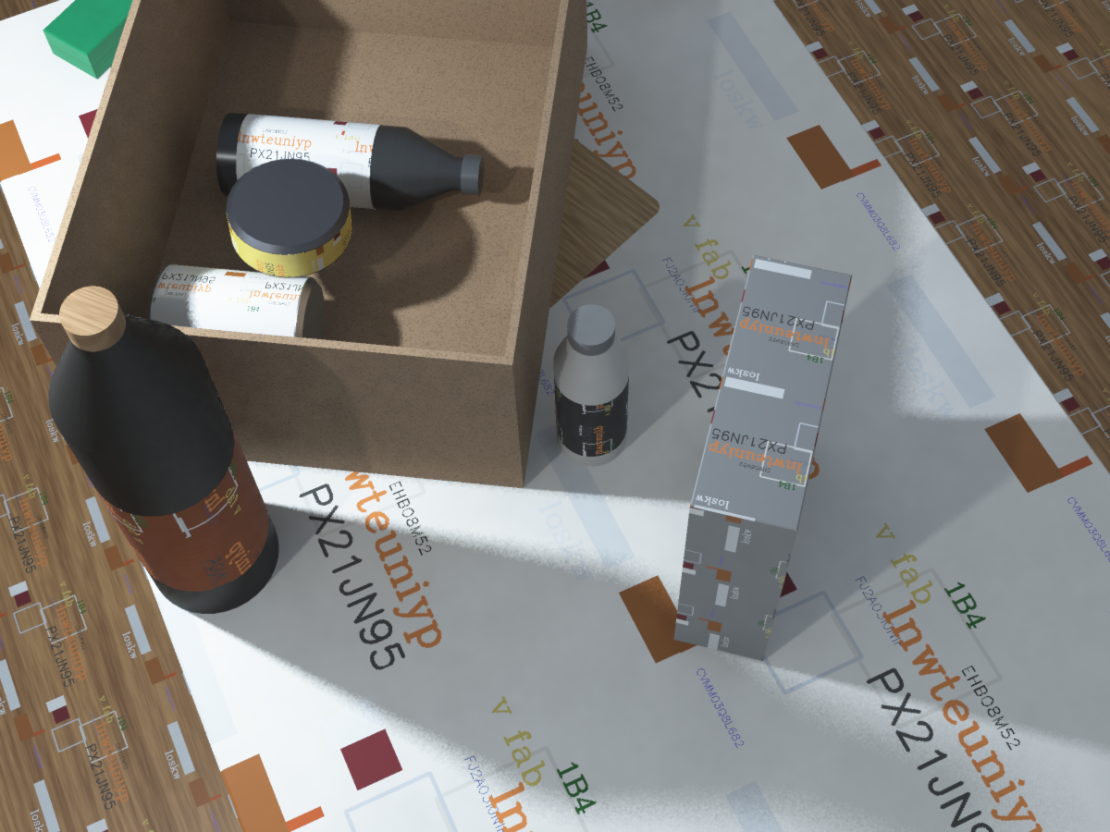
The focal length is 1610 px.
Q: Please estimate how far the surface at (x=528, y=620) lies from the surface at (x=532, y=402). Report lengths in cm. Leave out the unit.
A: 15.4
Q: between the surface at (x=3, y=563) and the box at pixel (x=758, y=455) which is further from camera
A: surface at (x=3, y=563)
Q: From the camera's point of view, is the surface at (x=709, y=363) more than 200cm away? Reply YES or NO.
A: NO
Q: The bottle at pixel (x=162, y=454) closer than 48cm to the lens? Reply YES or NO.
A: NO
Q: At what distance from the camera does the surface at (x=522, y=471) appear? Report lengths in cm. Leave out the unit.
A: 109.7
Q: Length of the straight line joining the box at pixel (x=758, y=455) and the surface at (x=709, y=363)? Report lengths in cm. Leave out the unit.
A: 27.5
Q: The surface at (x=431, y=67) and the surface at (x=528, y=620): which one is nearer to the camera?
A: surface at (x=528, y=620)
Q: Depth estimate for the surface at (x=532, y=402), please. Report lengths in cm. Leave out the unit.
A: 112.4
